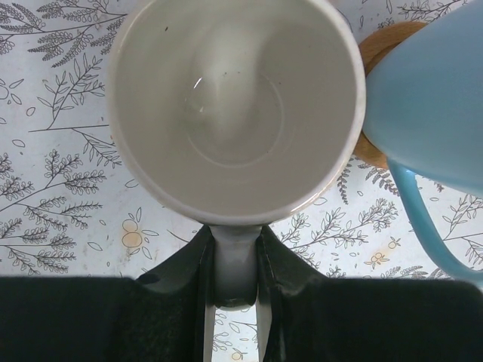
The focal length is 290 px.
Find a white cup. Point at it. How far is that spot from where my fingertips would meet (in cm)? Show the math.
Where the fingertips would meet: pixel (235, 221), depth ≈ 14.9 cm
White cup: pixel (237, 96), depth ≈ 13.9 cm
Ahead = object depth - fingertip depth = 13.9 - 14.9 = -1.0 cm
Right of the fingertips ≈ 0.1 cm
Down from the fingertips ≈ -6.1 cm
Total distance = √(ahead² + right² + down²) = √((-1.0)² + 0.1² + (-6.1)²) = 6.2 cm
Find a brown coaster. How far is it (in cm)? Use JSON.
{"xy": [378, 44], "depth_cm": 17.4}
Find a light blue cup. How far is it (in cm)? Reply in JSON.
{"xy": [423, 121], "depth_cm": 11.4}
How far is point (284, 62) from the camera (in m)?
0.124
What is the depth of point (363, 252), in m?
0.214
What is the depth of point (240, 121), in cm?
14.1
